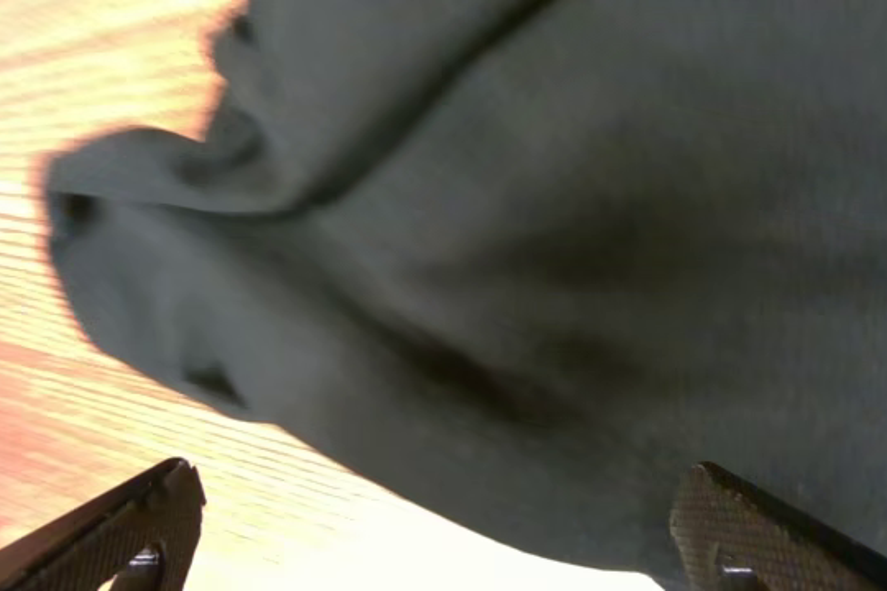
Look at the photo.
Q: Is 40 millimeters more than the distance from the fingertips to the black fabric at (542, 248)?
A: No.
